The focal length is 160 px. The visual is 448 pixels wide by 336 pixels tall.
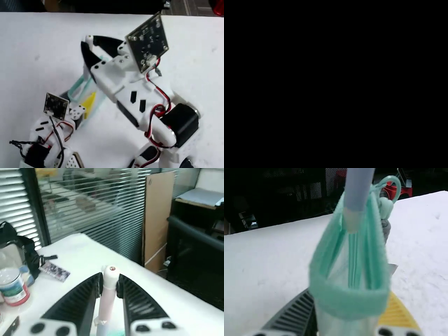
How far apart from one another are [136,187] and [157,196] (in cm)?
18.4

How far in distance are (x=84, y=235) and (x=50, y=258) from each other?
0.228 m

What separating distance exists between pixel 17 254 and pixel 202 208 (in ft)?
5.455

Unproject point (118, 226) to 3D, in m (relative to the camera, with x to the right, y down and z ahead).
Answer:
(0.023, -0.186, 1.148)

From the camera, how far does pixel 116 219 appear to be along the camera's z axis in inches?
43.42

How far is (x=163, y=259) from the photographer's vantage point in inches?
66.02

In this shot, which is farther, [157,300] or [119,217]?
[119,217]

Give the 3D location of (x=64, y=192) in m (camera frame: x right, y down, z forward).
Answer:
(-0.240, -0.278, 0.745)

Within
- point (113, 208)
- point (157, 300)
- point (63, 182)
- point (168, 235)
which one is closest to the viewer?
point (157, 300)

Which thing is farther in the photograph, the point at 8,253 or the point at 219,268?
the point at 219,268

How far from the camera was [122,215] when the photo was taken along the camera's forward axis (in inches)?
44.72

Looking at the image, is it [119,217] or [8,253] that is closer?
[8,253]

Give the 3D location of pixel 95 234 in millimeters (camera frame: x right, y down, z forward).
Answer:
(-124, -112, 1015)

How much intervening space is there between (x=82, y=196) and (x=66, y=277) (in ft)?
1.509

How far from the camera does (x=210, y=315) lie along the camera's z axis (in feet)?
1.544

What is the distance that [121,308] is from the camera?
18.90 inches

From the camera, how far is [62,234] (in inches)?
32.83

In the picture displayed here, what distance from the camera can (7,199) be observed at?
0.584 meters

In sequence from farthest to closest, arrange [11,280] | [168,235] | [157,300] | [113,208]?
1. [168,235]
2. [113,208]
3. [157,300]
4. [11,280]

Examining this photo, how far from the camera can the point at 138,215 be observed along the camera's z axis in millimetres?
1277

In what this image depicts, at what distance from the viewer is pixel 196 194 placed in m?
1.646

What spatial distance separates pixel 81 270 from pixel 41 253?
0.731 feet

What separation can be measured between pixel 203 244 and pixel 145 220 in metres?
0.689
